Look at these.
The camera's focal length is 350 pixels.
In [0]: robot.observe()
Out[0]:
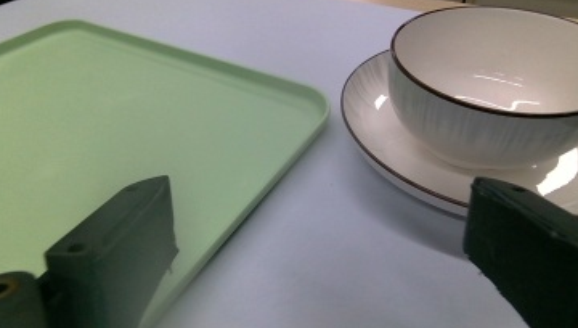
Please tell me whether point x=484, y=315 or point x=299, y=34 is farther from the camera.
point x=299, y=34
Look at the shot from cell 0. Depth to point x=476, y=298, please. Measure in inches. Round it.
7 inches
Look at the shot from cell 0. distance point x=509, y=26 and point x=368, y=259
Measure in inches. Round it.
7 inches
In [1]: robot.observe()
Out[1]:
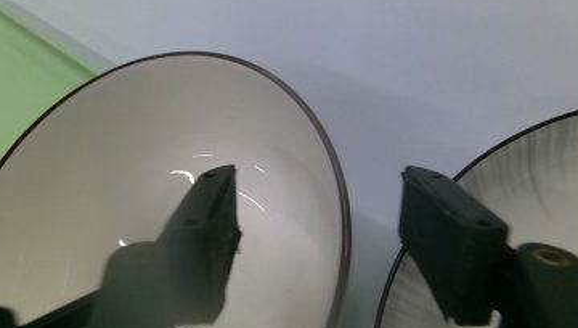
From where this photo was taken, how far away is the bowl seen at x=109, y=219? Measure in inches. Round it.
5 inches
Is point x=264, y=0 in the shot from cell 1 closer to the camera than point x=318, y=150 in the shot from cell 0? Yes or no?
yes
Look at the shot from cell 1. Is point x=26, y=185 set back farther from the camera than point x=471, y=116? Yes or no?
no
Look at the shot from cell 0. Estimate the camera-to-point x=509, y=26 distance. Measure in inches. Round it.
9 inches
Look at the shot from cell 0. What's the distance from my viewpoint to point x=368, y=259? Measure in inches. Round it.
7 inches
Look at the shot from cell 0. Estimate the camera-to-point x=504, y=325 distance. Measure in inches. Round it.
6 inches
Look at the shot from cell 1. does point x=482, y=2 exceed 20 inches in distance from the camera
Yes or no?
no
